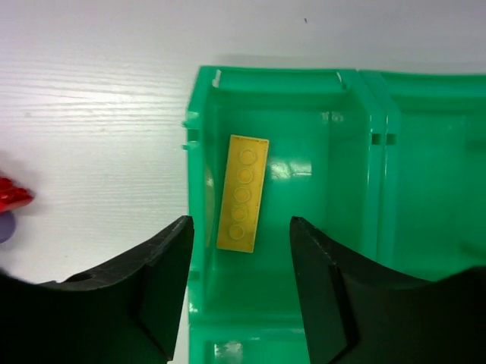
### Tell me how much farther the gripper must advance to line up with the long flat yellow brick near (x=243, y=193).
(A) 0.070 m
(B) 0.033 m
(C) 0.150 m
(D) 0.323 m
A

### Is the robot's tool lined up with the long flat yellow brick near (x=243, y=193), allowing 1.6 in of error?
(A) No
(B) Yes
A

